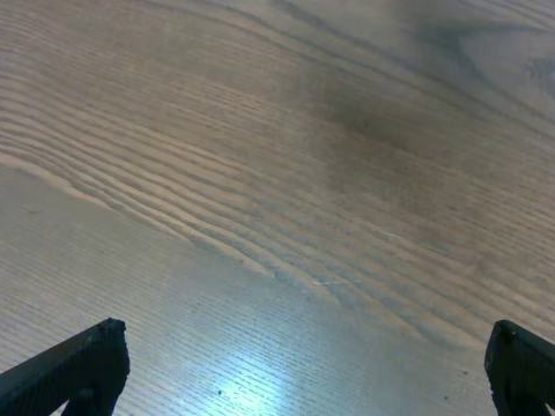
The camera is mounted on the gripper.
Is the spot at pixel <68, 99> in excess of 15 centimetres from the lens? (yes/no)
Yes.
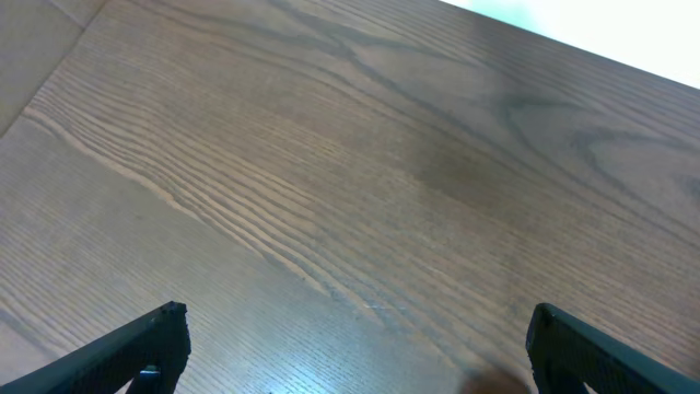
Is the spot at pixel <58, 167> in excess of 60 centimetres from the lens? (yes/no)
No.
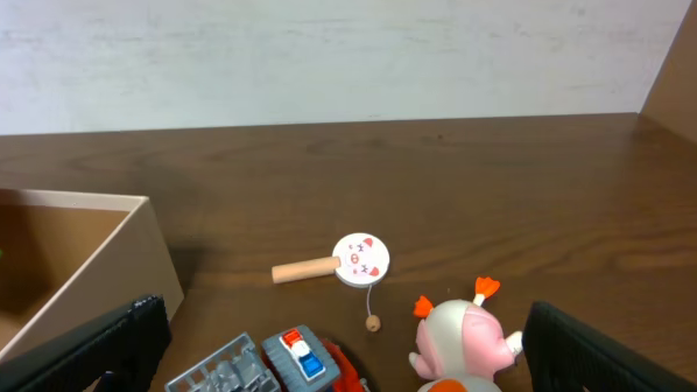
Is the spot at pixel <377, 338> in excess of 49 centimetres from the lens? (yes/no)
No.
